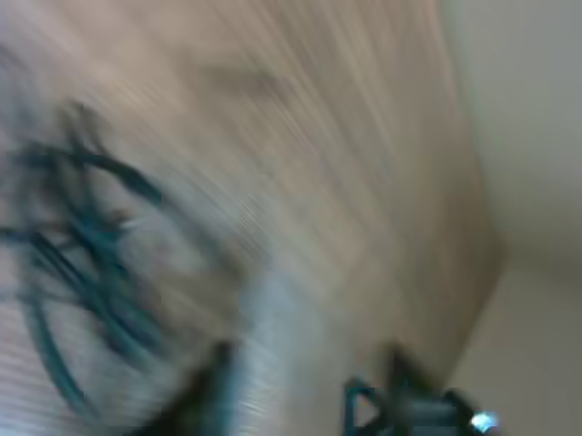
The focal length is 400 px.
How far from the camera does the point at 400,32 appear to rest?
0.452 m

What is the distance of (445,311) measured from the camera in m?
0.754

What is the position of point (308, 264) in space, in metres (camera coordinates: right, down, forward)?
(0.021, 0.053, 0.448)

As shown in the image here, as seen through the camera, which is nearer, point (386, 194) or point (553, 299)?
point (386, 194)

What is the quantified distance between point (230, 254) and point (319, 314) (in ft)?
0.551

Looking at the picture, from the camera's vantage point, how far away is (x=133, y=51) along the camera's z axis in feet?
0.899

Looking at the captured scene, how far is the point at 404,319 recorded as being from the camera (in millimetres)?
641

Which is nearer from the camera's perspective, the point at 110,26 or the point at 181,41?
the point at 110,26

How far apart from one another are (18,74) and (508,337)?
38.70 inches

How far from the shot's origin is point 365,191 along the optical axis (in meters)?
0.485

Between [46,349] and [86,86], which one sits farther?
[46,349]

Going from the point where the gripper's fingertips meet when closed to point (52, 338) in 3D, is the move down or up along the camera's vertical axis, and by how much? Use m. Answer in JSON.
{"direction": "down", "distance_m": 0.051}

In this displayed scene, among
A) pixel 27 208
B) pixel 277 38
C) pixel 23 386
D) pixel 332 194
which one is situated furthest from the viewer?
pixel 332 194

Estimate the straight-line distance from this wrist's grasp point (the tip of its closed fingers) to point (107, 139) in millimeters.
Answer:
241

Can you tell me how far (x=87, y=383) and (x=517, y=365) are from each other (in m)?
0.859

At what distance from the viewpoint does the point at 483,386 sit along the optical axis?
0.841 meters

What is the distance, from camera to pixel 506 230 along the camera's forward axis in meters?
0.828

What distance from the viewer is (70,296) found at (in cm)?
28.7

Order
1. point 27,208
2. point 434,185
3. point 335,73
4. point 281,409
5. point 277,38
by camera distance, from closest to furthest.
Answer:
point 27,208 < point 277,38 < point 335,73 < point 281,409 < point 434,185

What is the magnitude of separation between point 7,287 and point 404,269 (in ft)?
1.614

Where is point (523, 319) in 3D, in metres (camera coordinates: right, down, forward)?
(0.541, 0.236, 0.874)

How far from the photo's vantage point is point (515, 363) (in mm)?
832

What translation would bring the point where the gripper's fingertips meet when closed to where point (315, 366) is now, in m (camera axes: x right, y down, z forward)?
(0.028, 0.158, 0.412)

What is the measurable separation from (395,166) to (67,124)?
380 millimetres

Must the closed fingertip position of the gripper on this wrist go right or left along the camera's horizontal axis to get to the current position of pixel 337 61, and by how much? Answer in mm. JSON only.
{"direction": "right", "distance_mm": 43}

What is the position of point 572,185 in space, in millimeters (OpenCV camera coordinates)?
(458, -52, 604)

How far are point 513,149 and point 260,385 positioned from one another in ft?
1.744
